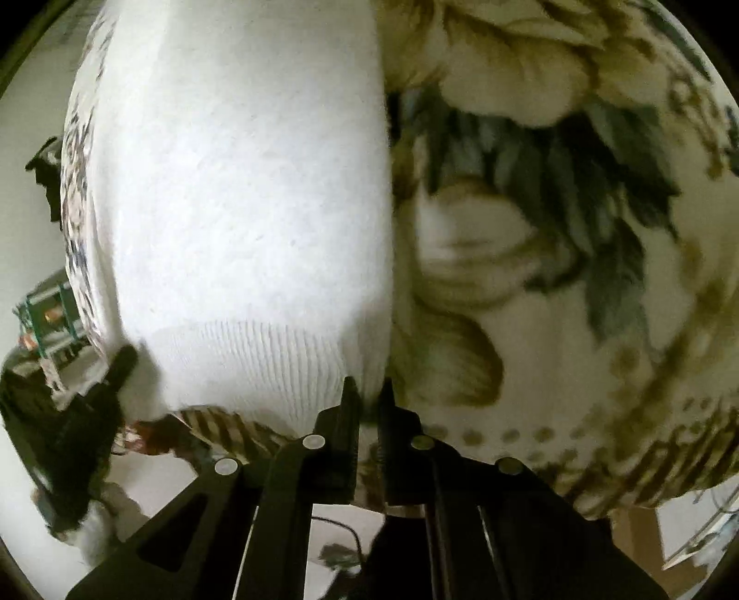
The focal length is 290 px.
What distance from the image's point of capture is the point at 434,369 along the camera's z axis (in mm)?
102

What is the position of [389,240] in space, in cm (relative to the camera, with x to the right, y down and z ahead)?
(0.8, -2.5, 9.3)

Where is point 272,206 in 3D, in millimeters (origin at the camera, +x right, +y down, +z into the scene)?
(-36, -41, 99)

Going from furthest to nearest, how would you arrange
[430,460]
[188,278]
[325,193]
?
1. [188,278]
2. [325,193]
3. [430,460]

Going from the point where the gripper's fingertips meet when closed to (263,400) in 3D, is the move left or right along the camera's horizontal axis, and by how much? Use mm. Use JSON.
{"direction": "left", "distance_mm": 53}

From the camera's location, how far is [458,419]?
105 millimetres

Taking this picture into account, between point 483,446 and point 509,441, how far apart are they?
0.01m

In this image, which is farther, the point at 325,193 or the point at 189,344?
the point at 189,344

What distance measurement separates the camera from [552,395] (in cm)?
8.8

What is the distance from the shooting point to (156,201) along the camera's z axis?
121mm

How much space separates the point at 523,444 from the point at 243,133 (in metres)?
0.17

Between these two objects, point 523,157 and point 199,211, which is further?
point 199,211

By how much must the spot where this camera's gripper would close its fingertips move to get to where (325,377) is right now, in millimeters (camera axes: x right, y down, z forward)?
(-18, -10, -16)

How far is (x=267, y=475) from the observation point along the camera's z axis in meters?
0.06

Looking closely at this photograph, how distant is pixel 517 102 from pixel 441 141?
0.03 m

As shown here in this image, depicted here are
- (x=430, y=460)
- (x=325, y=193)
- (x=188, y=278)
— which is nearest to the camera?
(x=430, y=460)

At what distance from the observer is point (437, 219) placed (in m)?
0.09

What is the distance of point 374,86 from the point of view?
0.246ft

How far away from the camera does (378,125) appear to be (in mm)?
80

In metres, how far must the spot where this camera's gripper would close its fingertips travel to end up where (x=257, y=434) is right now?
0.07

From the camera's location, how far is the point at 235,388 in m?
0.14

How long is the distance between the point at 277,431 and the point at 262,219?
10.6 cm

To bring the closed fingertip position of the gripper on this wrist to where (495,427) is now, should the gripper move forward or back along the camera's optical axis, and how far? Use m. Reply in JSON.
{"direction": "back", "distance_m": 0.029}

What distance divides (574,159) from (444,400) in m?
0.10

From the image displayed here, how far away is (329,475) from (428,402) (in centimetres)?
5.4

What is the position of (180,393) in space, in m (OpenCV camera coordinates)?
(-0.129, 0.056, 0.161)

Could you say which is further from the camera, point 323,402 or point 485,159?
point 323,402
